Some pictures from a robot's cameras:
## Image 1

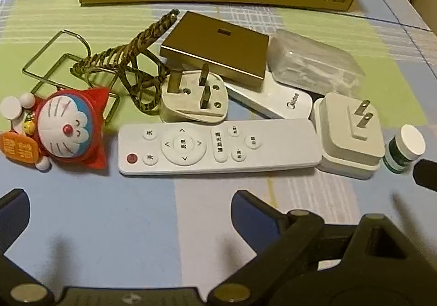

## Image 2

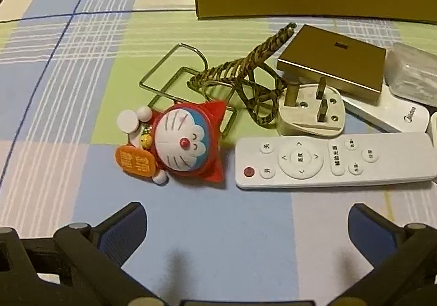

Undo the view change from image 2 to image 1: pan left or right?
Left
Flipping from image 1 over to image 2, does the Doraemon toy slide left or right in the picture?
Right
